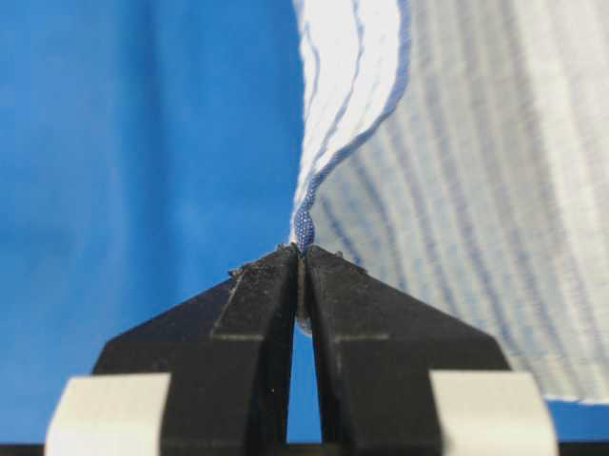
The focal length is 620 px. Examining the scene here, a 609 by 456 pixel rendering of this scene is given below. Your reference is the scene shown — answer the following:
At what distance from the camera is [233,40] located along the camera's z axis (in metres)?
0.364

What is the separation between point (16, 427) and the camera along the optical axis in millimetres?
309

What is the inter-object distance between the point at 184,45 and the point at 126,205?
103 millimetres

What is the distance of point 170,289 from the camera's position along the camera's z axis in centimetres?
32.4

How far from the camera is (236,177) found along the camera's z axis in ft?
1.113

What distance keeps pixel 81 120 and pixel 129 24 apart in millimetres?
67

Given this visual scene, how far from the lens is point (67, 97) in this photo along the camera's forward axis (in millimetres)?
359

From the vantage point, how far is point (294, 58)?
14.05 inches

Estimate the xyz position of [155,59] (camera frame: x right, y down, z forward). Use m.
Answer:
(-0.085, -0.105, 0.364)

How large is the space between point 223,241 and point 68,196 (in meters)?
0.091

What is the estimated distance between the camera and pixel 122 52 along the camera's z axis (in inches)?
14.41

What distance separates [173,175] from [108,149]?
0.137 feet

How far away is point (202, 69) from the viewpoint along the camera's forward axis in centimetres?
36.0

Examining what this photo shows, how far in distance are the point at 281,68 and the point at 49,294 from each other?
7.02 inches

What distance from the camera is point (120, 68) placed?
0.363 meters

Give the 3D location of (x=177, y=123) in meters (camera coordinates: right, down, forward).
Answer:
(-0.070, -0.064, 0.351)

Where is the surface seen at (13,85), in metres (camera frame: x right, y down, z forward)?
(-0.169, -0.089, 0.363)

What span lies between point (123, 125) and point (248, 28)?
9.3 centimetres
